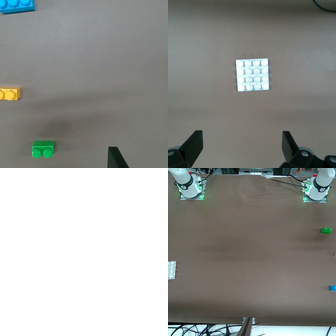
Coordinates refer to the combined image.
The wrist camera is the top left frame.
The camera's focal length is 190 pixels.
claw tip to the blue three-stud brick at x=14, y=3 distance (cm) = 42.6
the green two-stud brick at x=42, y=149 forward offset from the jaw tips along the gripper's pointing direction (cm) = 35.6
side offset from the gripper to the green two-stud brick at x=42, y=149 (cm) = 5.7 left
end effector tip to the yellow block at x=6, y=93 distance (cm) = 37.4
